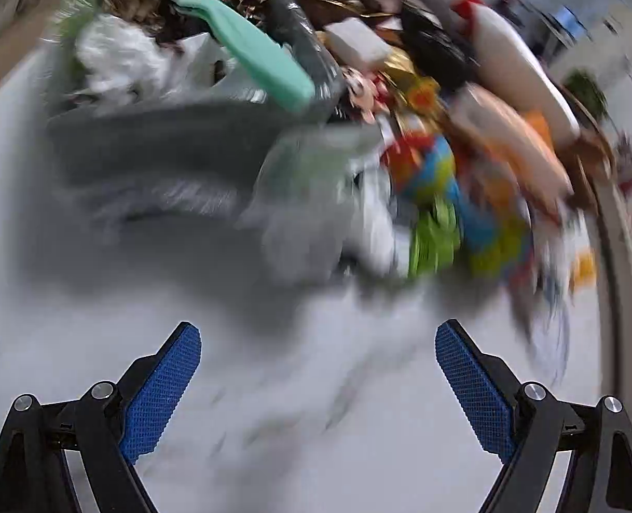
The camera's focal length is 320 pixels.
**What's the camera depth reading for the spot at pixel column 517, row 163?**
approximately 20.6 cm

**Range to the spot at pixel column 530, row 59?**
approximately 25.3 cm

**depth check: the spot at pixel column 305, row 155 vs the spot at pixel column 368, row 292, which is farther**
the spot at pixel column 368, row 292

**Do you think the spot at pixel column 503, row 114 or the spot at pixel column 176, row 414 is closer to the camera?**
the spot at pixel column 176, row 414

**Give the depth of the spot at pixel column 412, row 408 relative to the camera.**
approximately 20.7 cm

